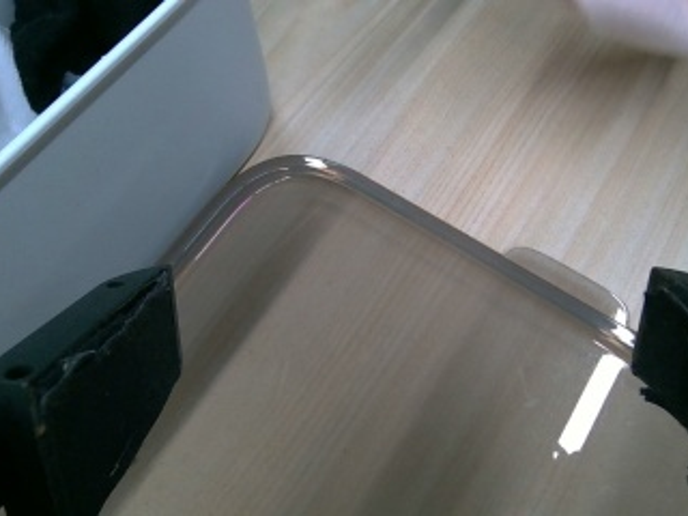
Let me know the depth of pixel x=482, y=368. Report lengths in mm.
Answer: Maybe 147 mm.
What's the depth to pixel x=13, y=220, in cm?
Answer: I'd say 10.4 cm.
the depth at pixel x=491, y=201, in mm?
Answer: I'd estimate 169 mm.
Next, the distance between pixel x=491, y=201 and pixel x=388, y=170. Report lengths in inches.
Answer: 1.6 in
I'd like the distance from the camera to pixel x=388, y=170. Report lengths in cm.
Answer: 17.7 cm from the camera.
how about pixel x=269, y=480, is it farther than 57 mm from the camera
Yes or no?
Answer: yes
